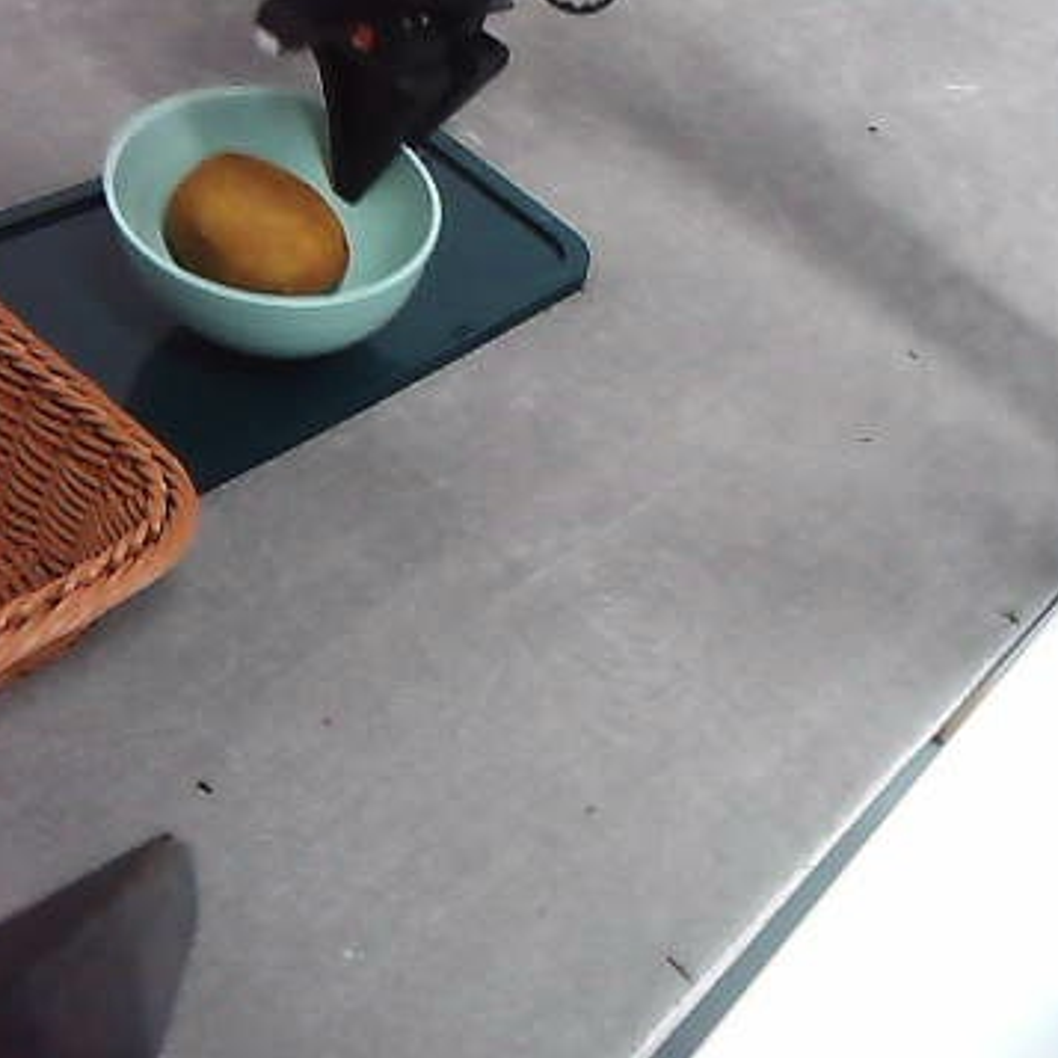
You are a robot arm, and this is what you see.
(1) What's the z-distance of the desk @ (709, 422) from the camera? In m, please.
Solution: 0.595
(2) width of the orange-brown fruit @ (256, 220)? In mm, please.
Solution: 70
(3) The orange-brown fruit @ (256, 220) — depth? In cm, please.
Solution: 51.8
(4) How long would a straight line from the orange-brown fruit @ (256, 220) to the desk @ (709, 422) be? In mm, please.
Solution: 203
